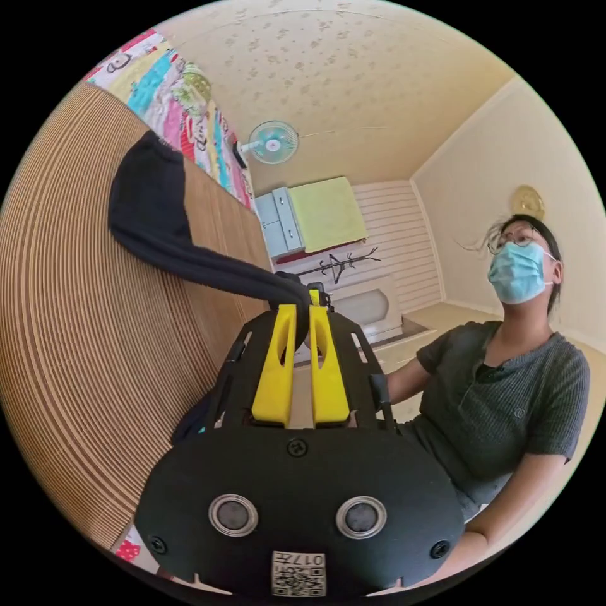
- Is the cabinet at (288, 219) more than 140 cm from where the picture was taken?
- Yes.
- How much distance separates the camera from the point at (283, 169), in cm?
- Approx. 179 cm.
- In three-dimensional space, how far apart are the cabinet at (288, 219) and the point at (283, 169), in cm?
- Approx. 68 cm.
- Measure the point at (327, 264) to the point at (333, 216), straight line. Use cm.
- Approx. 76 cm.
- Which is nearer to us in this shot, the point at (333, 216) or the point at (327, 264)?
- The point at (333, 216).
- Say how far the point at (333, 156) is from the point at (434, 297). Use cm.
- Approx. 317 cm.
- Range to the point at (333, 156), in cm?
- Approx. 170 cm.
